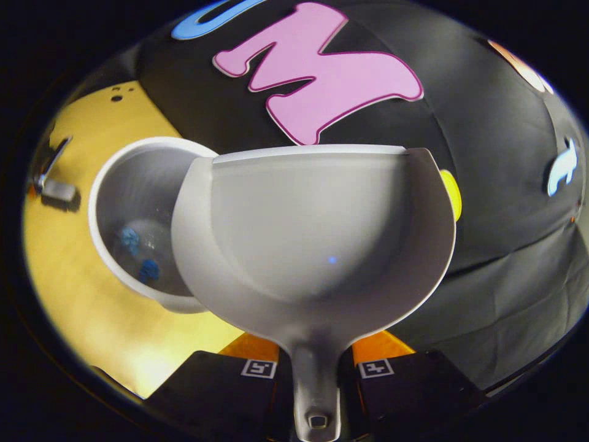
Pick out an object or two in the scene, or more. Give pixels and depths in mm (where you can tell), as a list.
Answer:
- dustpan [311,239]: 155 mm
- bin [130,227]

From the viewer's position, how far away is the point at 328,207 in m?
0.156

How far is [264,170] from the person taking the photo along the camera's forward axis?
16.1 centimetres

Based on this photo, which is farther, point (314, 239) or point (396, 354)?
point (314, 239)

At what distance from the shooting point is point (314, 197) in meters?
0.157

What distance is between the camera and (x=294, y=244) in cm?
15.6

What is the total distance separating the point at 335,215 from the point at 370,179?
0.047m

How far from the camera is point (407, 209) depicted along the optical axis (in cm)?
15.0

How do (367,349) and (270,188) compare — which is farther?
(270,188)

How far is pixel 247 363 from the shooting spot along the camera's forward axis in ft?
0.209

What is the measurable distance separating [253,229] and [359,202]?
0.091 meters

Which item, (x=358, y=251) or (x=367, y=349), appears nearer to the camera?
(x=367, y=349)

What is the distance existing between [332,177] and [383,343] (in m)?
0.140

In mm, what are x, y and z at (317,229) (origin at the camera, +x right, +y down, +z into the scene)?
(18, 8, 155)

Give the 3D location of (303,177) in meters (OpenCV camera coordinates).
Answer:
(0.007, -0.040, 0.158)

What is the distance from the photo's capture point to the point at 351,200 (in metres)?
0.154

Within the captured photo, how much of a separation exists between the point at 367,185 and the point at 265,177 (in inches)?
3.38

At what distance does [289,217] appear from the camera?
0.519 ft
